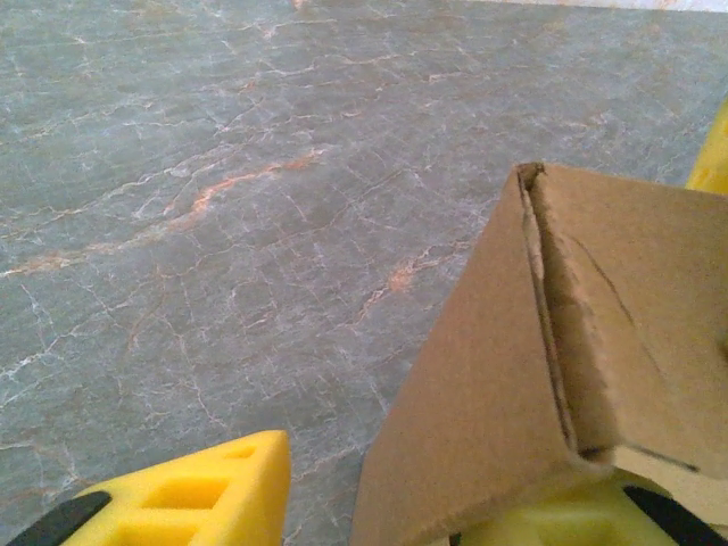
- nearest pick (pixel [552, 526], pixel [230, 407]): pixel [552, 526]
- pixel [427, 141] depth estimate: 11.9 in
- pixel [352, 455] z distance from camera: 6.7 in
- pixel [190, 83] depth: 12.0 in
- line length pixel [552, 526] to pixel [427, 141]: 10.8 in
- depth of pixel [141, 52]: 12.6 in
- spatial distance pixel [230, 407] to pixel [190, 83]: 9.2 in
